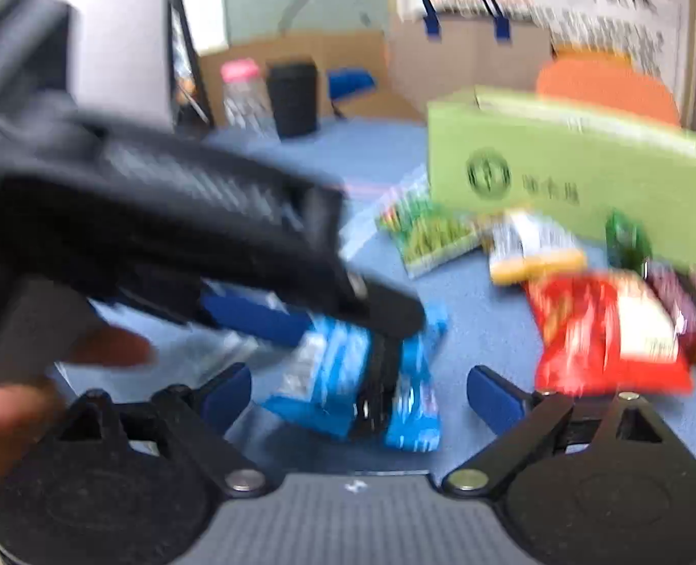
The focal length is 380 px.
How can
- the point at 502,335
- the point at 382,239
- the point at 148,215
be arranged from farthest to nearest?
the point at 382,239 > the point at 502,335 > the point at 148,215

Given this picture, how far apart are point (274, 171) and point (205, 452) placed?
0.182 feet

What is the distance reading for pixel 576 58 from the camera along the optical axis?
23.70 inches

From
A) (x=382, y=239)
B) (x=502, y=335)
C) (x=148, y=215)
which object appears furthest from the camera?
(x=382, y=239)

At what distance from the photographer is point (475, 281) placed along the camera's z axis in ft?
0.77

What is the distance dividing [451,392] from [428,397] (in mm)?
32

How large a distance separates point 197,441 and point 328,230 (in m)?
0.05

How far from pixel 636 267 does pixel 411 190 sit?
0.22m

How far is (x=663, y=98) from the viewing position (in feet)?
1.72

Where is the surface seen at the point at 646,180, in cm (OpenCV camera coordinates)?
(21.6, -7.4, 20.5)

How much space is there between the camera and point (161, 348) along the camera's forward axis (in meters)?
0.21

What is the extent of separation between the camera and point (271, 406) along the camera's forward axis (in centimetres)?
14.6

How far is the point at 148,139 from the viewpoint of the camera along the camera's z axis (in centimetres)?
6.1

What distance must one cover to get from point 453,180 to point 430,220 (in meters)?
0.07

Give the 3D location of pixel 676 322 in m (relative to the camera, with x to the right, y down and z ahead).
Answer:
(0.180, 0.023, 0.150)

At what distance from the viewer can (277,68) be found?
19.50 inches

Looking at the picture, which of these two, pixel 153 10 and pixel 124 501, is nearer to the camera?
pixel 124 501

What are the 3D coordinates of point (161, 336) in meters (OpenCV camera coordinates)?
(-0.116, 0.034, 0.215)

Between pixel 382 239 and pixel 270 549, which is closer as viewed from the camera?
pixel 270 549

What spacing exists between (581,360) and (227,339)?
183 mm

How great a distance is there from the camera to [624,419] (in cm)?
7.1

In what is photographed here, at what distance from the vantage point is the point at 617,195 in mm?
225
